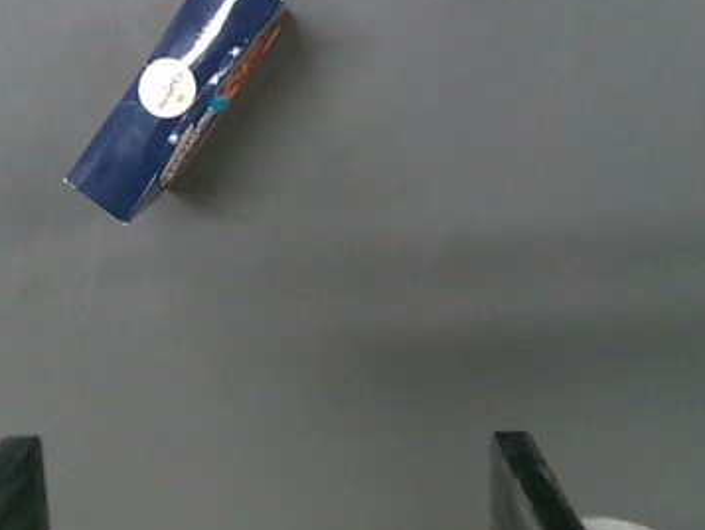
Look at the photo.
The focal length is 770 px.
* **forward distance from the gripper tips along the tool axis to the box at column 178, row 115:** 11 inches
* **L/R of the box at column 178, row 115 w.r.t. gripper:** Left
